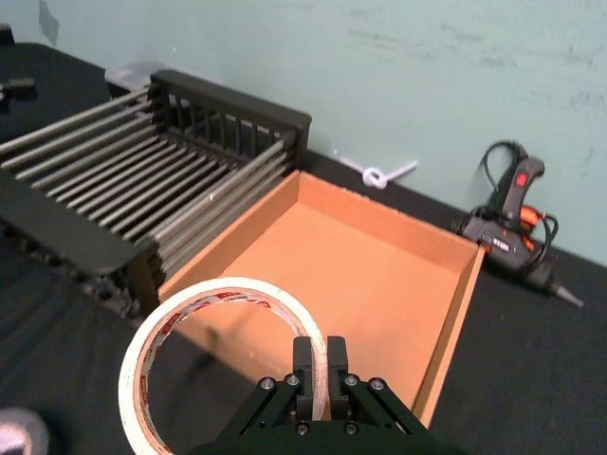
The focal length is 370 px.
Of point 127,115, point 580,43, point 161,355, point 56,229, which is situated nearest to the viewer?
point 56,229

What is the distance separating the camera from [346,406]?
0.496ft

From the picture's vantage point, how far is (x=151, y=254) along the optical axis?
25.2 cm

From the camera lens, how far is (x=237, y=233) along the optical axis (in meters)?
0.331

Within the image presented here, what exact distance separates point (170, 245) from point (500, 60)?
1.073ft

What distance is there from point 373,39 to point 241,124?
16.7cm

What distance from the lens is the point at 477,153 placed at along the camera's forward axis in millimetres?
393

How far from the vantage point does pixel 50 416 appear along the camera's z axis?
23.9 centimetres

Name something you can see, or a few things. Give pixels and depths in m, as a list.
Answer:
- brown box [332,270]: 0.349 m
- white tape [211,361]: 0.275 m

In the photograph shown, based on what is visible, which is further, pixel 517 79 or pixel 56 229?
pixel 517 79

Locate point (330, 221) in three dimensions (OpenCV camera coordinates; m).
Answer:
(0.026, -0.013, 0.401)

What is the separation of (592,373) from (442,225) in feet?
0.605

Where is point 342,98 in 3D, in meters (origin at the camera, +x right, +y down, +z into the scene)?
(0.044, -0.161, 0.445)

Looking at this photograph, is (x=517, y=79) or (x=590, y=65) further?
(x=517, y=79)

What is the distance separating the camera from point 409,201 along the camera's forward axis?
0.438 metres

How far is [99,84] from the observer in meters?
0.621

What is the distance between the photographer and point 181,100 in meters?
0.463

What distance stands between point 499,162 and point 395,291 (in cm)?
18.0
